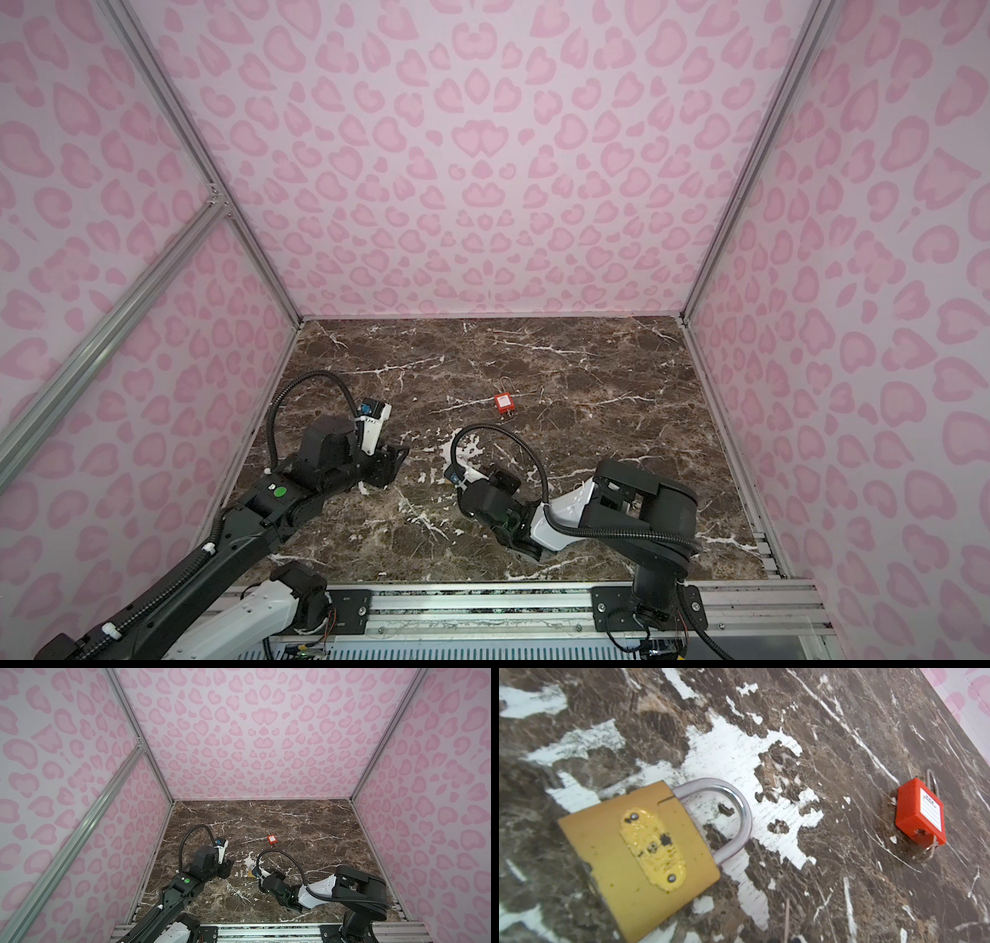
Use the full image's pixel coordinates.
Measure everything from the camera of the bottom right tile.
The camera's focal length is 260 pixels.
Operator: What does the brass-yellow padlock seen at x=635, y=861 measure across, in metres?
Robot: Around 0.046 metres
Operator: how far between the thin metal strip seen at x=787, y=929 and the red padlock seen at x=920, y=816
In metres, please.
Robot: Around 0.141 metres
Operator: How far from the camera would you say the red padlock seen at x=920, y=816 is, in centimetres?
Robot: Around 20.8 centimetres
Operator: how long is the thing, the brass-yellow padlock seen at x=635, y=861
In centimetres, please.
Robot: Around 7.2 centimetres
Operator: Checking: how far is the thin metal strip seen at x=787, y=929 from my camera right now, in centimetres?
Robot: Around 12.9 centimetres
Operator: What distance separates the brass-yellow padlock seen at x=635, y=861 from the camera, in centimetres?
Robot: Around 9.3 centimetres
